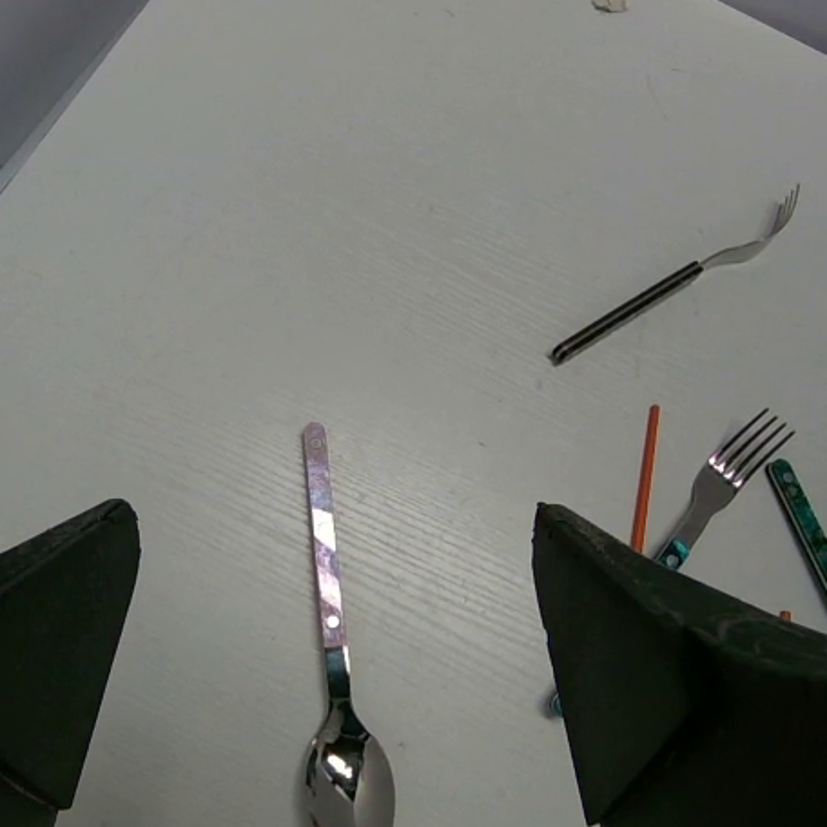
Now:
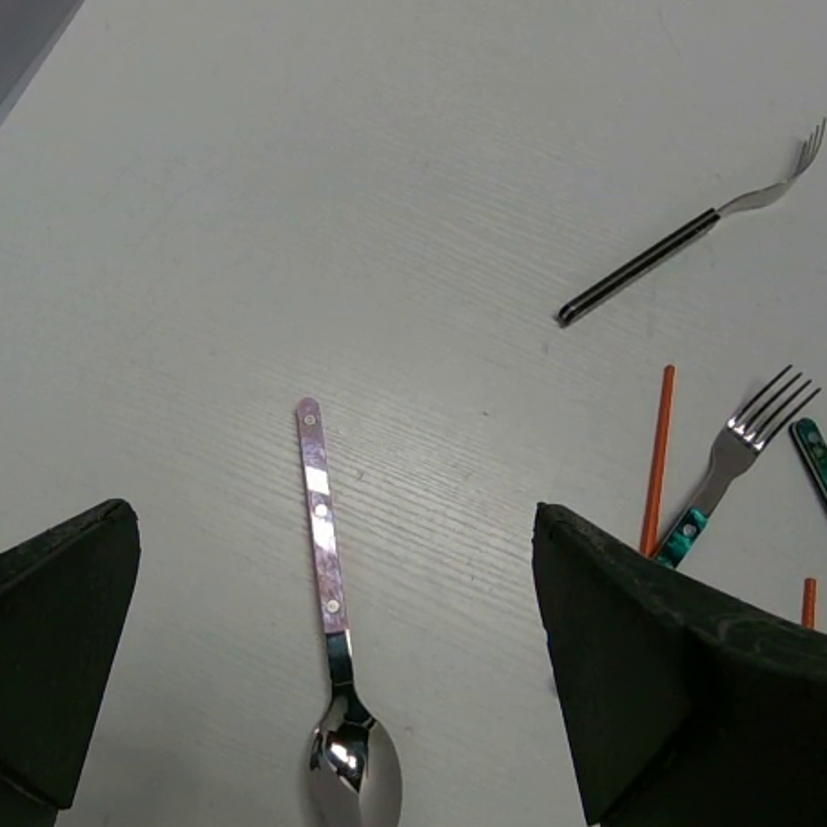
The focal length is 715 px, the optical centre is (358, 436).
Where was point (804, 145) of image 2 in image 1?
[780, 208]
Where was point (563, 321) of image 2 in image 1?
[555, 360]
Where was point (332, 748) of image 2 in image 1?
[329, 758]
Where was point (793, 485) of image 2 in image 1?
[769, 521]
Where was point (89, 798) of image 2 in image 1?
[88, 802]
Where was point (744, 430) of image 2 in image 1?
[724, 468]
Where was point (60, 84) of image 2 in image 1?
[89, 118]
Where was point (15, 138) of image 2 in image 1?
[44, 167]
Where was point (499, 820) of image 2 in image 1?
out of view
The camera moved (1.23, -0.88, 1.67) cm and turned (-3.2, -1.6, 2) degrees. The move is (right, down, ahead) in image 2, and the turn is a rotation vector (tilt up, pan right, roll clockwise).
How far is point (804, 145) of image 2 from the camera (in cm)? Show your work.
Same point in image 1: (780, 208)
Lens distortion: small
Without the rotation = (780, 208) rotated by (3.2, 1.6, -2) degrees = (807, 143)
Parallax in x = 807 − 804 = 3 px, too small to triangulate
Depth ≈ 43.8 cm
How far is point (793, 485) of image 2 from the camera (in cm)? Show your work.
Same point in image 1: (769, 521)
Lens distortion: small
Without the rotation = (769, 521) rotated by (3.2, 1.6, -2) degrees = (796, 467)
Parallax in y = 467 − 485 = -18 px
Pixels from centre = 467 − 436 = 31 px
Depth = (focal length × move down − pixels from centre × move ahead) ÷ parallax = (715 × (-0.88) − 31 × 1.67) ÷ (-18) = (-629.2 − 51.77) ÷ (-18) = -680.97 ÷ (-18) = 37.8 cm
